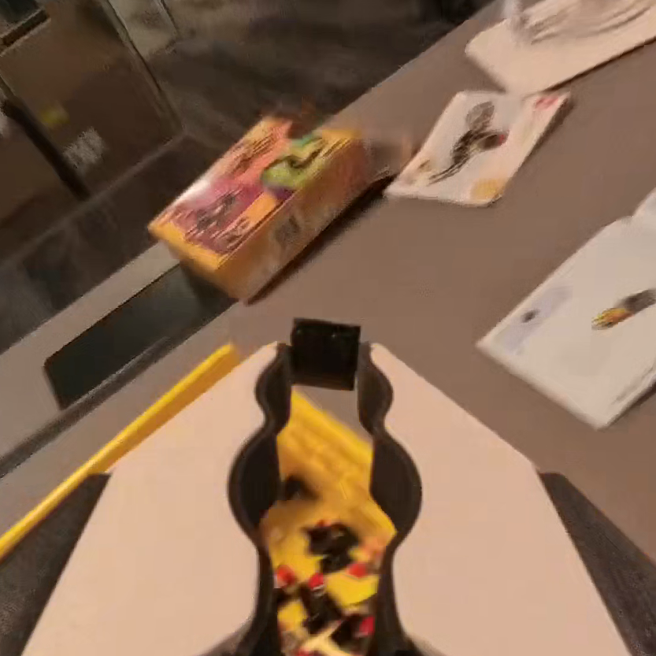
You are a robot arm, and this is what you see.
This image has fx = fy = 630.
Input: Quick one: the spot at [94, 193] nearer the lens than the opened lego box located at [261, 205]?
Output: no
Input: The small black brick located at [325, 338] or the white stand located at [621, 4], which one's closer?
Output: That's the small black brick.
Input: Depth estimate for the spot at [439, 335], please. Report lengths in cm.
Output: Its depth is about 43.0 cm.
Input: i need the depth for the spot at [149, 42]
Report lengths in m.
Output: I'd estimate 4.232 m.
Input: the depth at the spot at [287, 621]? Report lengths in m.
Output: 0.315 m from the camera.
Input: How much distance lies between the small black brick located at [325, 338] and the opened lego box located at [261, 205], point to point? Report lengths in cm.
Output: That's roughly 41.0 cm.
